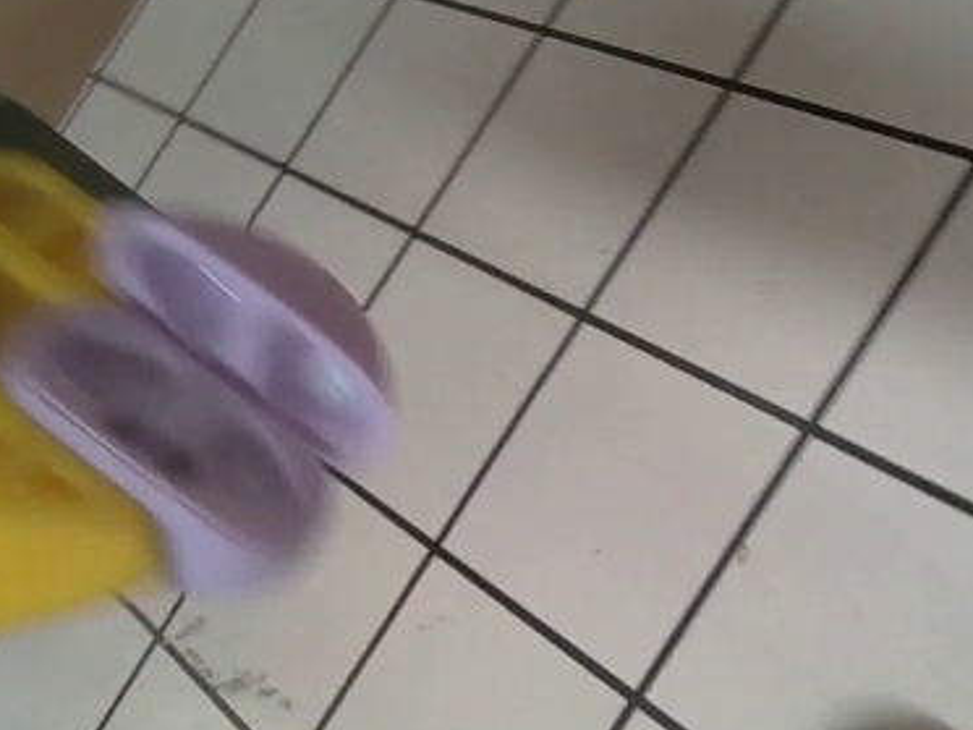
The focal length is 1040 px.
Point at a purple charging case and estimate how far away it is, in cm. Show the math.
Position in the image: (213, 396)
Edges: (97, 251), (326, 510)
Size in the image = √((326 - 97)² + (510 - 251)²) = 346 px
Actual size ≈ 4.9 cm
Depth = focal length · actual size / size in the image = 1040 · 4.9 / 346 = 14.7 cm
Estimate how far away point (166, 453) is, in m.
0.138
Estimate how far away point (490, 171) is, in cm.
42.1
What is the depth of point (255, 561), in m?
0.142
